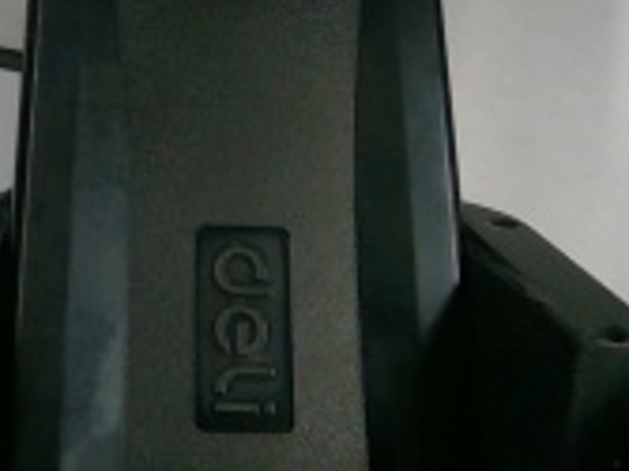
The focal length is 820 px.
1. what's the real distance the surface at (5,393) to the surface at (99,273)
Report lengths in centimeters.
1.4 cm.
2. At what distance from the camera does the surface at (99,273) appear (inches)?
3.0 in.
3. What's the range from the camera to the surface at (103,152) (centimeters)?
8.0 cm.
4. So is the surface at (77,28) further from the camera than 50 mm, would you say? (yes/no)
Yes.
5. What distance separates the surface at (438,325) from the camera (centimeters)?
8.4 cm.
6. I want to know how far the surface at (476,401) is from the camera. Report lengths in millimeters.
83 mm.
